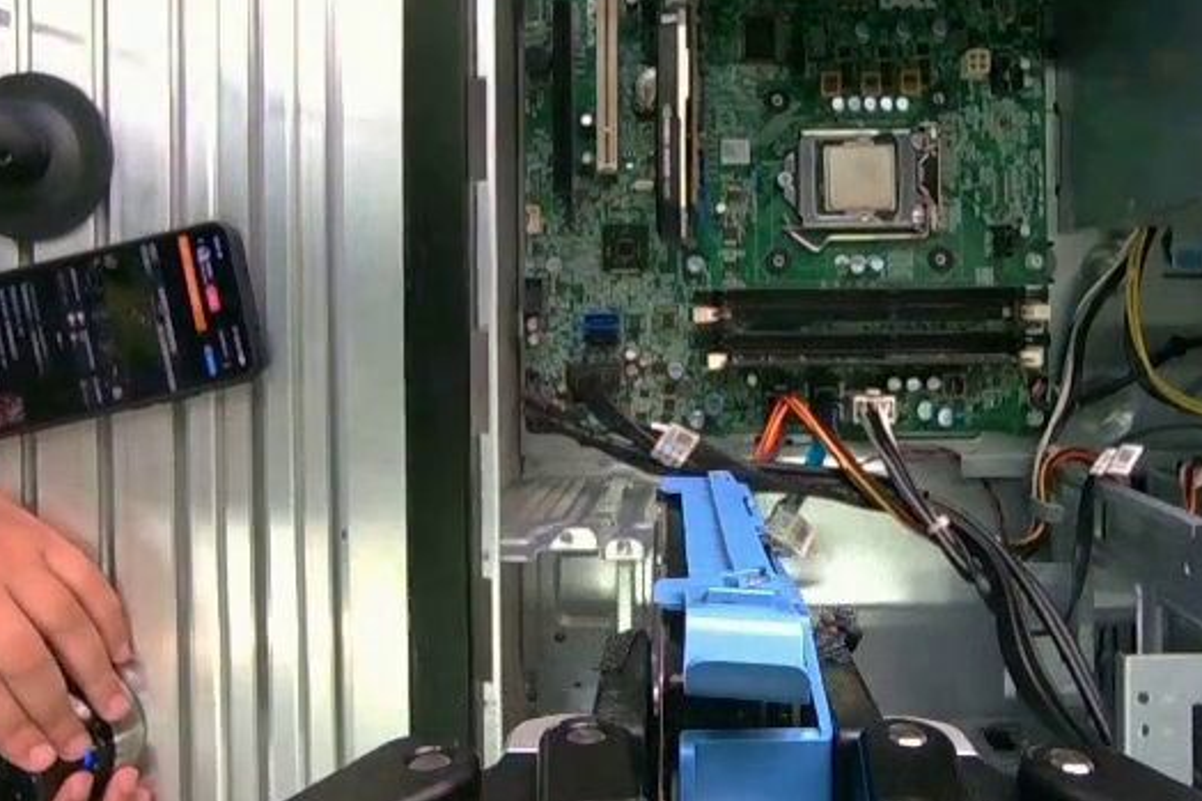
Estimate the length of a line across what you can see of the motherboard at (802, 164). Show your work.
Physical size ≈ 24.2 cm
Edge pixels: (524, 164), (1047, 164)
Apparent size = 1047 − 524 = 523 px
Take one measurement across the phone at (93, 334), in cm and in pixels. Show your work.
Physical size ≈ 7.8 cm
Edge pixels: (76, 255), (110, 412)
Apparent size = √((110 − 76)² + (412 − 255)²) = 161 px
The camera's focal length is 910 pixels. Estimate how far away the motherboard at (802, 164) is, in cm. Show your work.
Depth = focal length × physical size ÷ apparent size = 910 × 24.2 ÷ 523 = 42.1 cm
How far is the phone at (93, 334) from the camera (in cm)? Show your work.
Depth = focal length × physical size ÷ apparent size = 910 × 7.8 ÷ 161 = 44.1 cm
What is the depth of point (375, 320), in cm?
44.2
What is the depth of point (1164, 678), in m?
0.273
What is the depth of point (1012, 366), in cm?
41.8
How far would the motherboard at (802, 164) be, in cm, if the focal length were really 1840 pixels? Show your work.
Depth = focal length × physical size ÷ apparent size = 1840 × 24.2 ÷ 523 = 85.1 cm
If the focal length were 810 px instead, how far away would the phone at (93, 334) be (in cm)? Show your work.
Depth = focal length × physical size ÷ apparent size = 810 × 7.8 ÷ 161 = 39.2 cm
